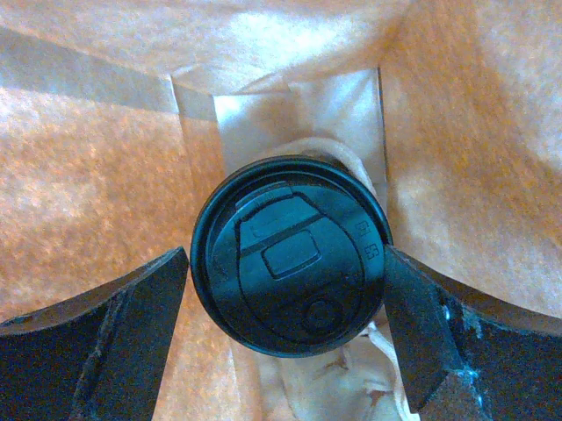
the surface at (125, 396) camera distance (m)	0.09
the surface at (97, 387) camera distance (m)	0.08
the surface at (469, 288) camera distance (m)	0.10
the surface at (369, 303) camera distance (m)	0.14
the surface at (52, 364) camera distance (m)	0.06
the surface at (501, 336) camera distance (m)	0.06
